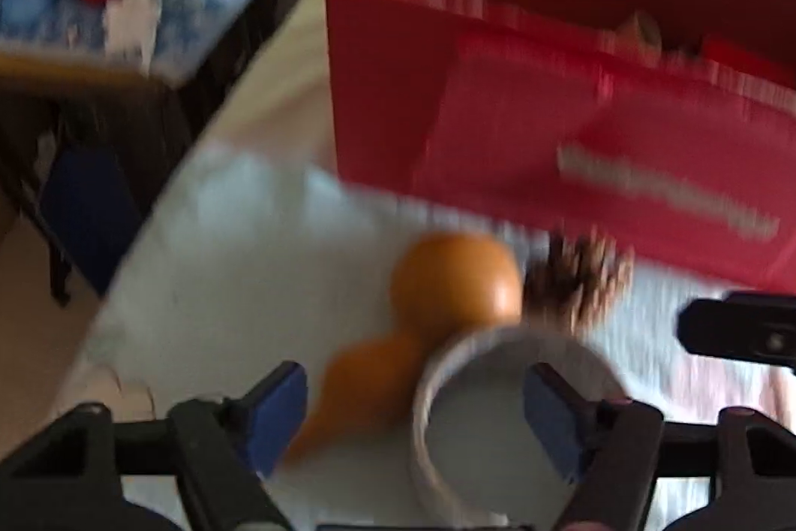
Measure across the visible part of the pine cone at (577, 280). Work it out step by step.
True size: about 3.8 cm
Edge pixels: (545, 258), (613, 306)
Apparent size = sqrt((613 - 545)^2 + (306 - 258)^2) = 83 px
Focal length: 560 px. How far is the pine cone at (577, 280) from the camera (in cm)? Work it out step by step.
Distance from the camera = focal length * true size / apparent size = 560 * 3.8 / 83 = 25.6 cm
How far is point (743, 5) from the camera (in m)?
0.329
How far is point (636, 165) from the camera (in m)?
0.239
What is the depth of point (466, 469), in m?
0.232
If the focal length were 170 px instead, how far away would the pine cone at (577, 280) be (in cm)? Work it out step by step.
Distance from the camera = focal length * true size / apparent size = 170 * 3.8 / 83 = 7.8 cm
